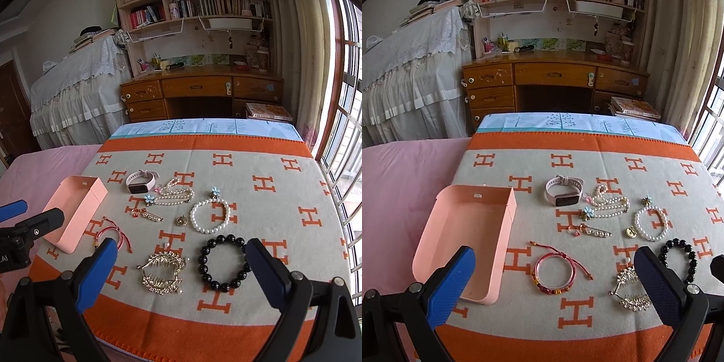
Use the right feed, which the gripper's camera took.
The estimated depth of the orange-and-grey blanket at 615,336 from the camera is 17.4 cm.
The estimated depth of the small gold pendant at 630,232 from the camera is 28.1 cm.
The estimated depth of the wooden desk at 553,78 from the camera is 103.0 cm.
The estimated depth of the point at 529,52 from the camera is 115.5 cm.
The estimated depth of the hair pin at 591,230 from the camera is 28.9 cm.
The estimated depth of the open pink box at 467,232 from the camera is 29.0 cm.
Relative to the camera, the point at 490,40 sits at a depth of 116.4 cm.
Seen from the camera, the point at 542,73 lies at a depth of 101.0 cm.
